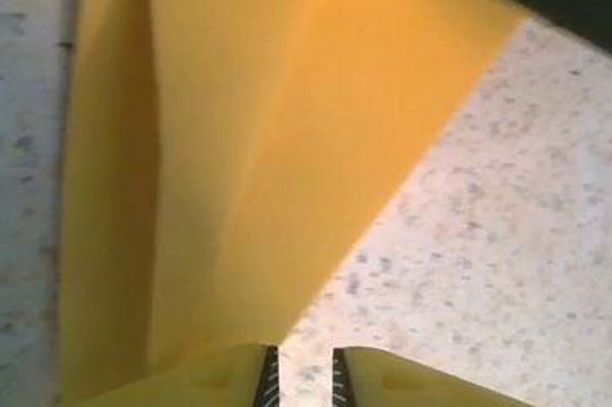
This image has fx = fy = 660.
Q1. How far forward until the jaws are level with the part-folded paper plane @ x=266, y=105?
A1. Approx. 0.035 m.

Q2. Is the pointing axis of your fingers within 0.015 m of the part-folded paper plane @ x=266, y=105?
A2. No

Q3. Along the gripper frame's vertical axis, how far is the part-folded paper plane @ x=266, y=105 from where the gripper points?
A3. Up: 0.026 m.

